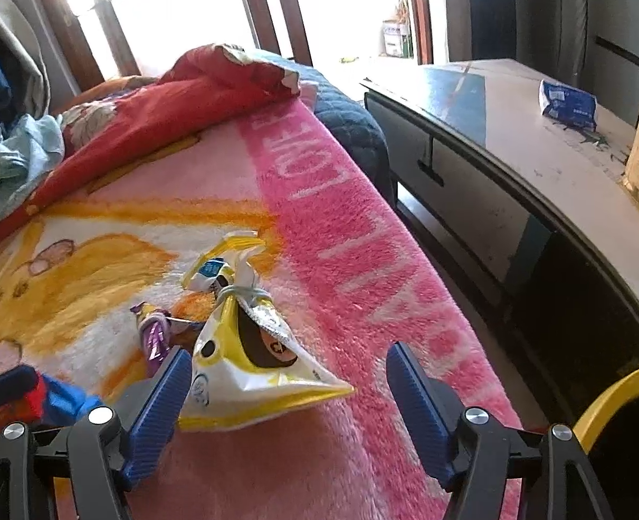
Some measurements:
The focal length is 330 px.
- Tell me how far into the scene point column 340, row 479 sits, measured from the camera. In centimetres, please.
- 11.9 cm
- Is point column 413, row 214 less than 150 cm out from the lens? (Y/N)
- Y
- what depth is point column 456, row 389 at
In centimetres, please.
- 13.8 cm
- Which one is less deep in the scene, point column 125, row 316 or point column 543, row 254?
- point column 125, row 316
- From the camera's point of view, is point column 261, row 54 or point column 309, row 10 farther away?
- point column 309, row 10
